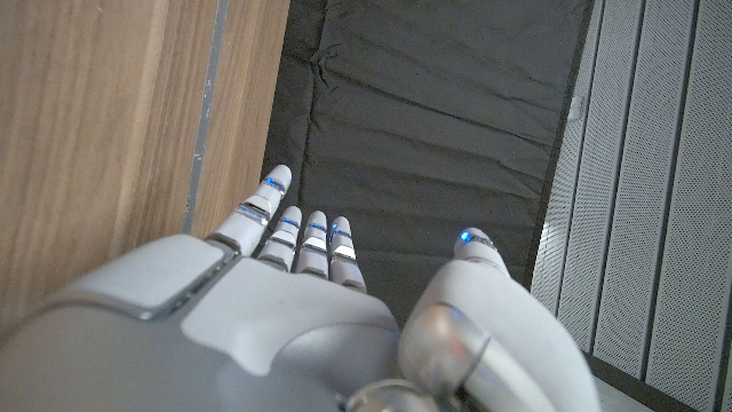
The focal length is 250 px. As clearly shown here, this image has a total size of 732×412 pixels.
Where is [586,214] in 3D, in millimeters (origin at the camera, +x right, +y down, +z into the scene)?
(1217, 12, 1370)

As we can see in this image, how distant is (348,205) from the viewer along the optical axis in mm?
645

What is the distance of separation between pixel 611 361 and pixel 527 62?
1296mm

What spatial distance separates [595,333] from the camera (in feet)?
4.059

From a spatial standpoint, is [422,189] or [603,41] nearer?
[422,189]

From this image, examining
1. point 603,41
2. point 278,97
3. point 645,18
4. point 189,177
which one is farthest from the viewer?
point 603,41

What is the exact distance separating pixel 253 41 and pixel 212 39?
0.124 meters

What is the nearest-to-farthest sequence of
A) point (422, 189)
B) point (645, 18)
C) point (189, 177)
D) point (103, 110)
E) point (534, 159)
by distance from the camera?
point (103, 110)
point (189, 177)
point (422, 189)
point (534, 159)
point (645, 18)

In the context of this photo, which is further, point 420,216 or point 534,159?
point 534,159

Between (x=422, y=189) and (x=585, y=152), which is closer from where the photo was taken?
(x=422, y=189)

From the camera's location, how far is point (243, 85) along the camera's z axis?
319 millimetres

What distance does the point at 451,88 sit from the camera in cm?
70.8

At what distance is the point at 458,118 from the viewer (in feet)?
2.353

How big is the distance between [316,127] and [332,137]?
0.143 ft

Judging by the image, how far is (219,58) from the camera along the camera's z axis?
0.245 metres

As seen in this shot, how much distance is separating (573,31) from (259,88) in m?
0.963

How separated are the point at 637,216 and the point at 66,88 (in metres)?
1.743

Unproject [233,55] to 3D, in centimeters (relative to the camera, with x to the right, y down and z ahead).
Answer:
(-14.0, -15.9, 27.8)

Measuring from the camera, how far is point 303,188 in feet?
1.984

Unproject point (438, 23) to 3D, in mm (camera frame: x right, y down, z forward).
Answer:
(211, -473, 688)

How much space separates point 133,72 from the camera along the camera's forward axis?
0.146 metres

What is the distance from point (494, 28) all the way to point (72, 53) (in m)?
0.908

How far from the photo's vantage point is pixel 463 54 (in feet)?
2.338
